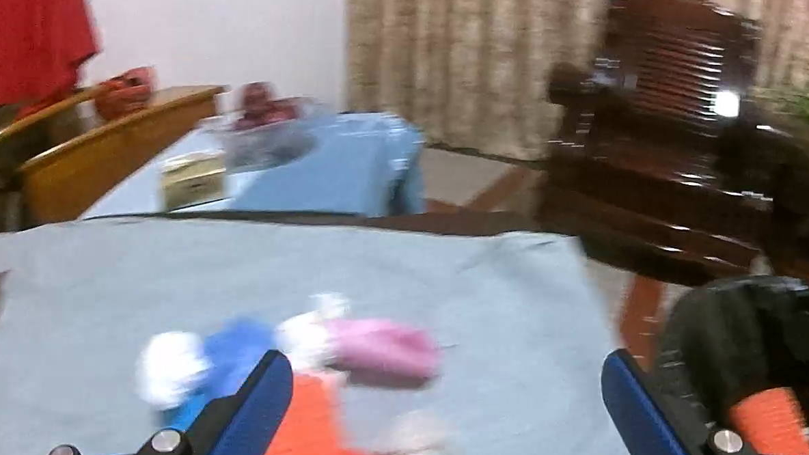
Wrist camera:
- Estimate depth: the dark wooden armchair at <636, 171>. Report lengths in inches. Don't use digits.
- Forty-seven inches.
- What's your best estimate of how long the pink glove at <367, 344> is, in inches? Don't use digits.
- Three inches.
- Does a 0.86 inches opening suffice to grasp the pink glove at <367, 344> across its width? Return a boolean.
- False
